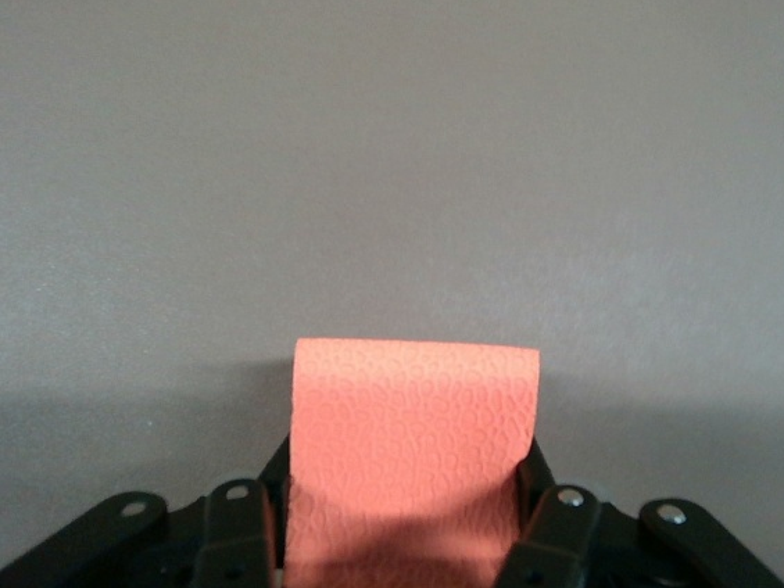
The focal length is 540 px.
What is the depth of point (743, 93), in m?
0.24
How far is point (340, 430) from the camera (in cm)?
12.7
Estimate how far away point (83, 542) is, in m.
0.10
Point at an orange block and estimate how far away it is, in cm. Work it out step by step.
Pixel: (411, 434)
Edges: (292, 463), (514, 473)
Apparent size = √((514 - 292)² + (473 - 463)²) = 222 px
Physical size ≈ 5.3 cm
Distance from the camera = focal length × physical size / apparent size = 540 × 5.3 / 222 = 12.9 cm
